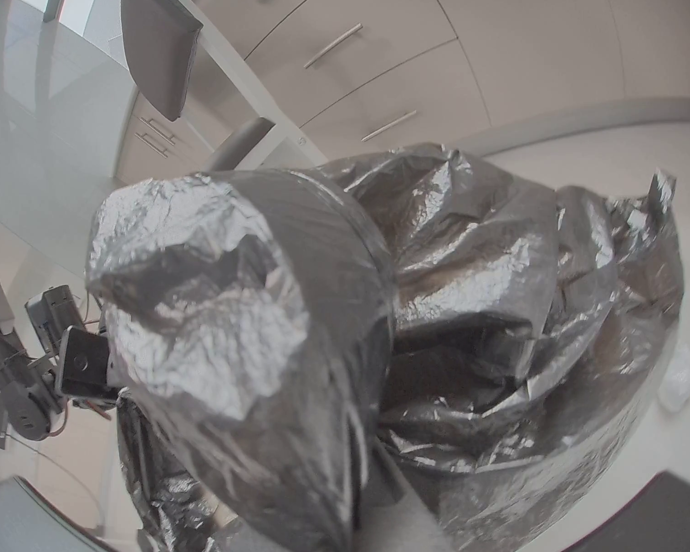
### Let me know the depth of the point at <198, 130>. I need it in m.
Around 0.49 m.

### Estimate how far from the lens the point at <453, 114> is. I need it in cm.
Somewhere near 47 cm.

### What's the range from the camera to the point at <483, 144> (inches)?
Roughly 22 in.

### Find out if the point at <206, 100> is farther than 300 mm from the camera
Yep

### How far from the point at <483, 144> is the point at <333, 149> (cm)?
I get 42 cm.

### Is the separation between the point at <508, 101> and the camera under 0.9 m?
Yep

